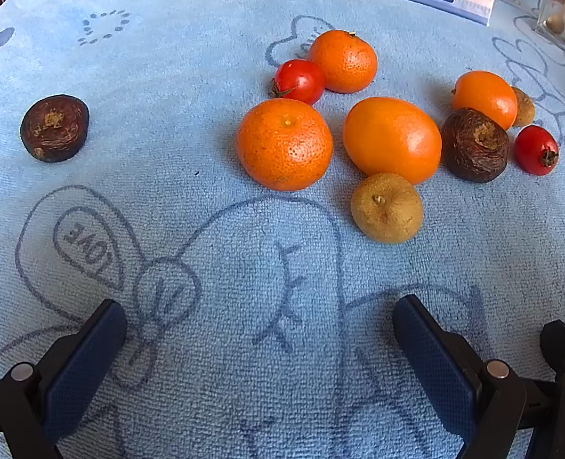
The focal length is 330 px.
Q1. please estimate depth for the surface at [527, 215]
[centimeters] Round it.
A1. 13

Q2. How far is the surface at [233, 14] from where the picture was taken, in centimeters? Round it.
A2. 22

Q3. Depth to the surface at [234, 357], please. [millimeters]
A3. 101

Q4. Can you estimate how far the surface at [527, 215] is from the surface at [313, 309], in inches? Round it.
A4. 5

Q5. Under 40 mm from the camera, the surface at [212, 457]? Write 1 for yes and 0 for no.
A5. 0

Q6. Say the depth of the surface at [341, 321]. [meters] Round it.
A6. 0.11

